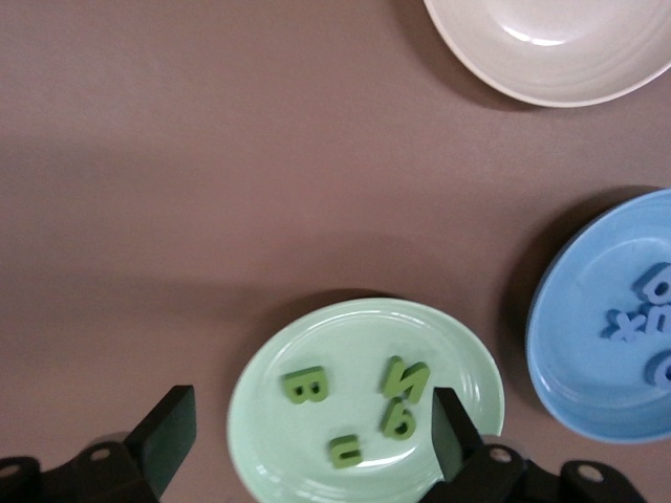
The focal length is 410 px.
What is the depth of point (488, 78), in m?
0.239
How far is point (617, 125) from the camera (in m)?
0.277
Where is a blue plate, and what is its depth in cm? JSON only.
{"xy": [600, 324], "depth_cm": 31.2}
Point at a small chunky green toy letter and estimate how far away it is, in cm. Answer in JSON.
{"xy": [306, 385], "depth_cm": 29.2}
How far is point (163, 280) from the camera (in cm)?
27.6
